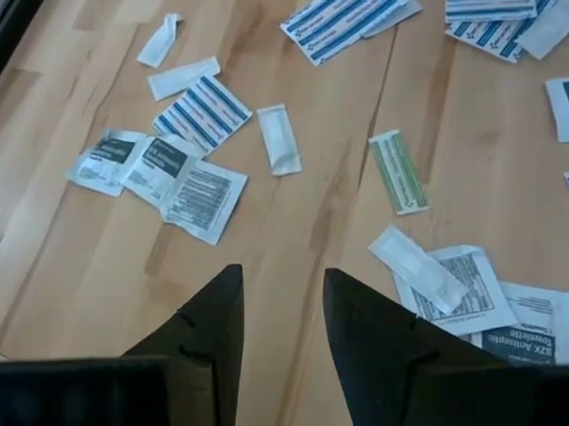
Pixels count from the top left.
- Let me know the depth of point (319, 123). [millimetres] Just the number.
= 289
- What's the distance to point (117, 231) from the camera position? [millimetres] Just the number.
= 279
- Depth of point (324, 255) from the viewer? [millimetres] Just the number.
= 254
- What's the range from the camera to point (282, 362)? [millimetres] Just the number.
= 234
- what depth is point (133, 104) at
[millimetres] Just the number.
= 318
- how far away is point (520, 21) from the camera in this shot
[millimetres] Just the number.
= 295
